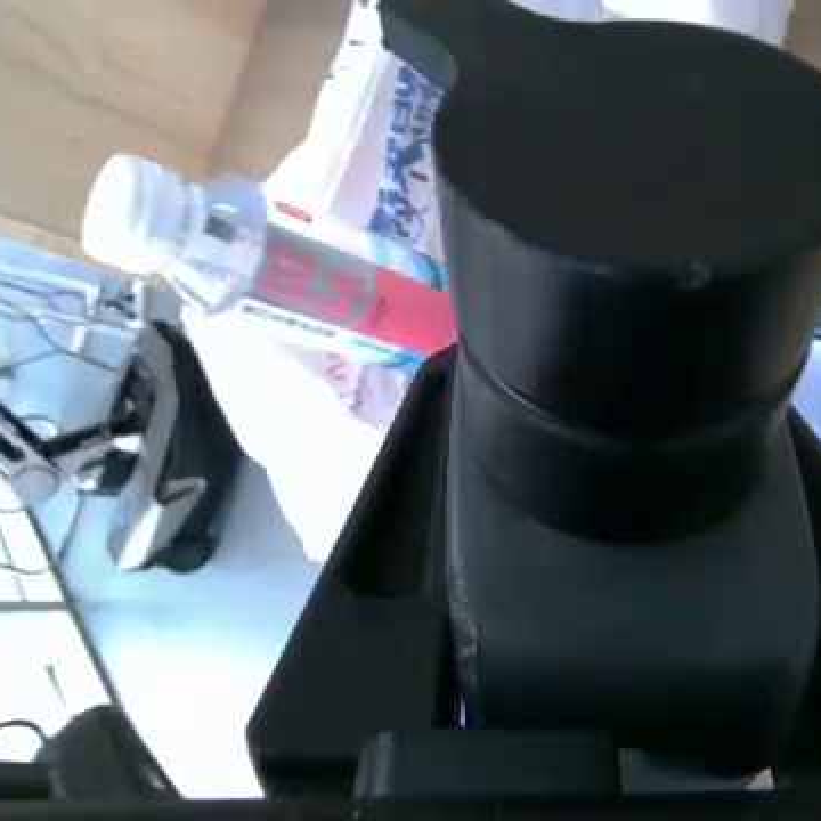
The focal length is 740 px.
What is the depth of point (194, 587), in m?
1.863
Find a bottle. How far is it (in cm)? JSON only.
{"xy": [265, 265], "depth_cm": 28.4}
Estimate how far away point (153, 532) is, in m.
1.713
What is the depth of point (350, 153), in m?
0.388
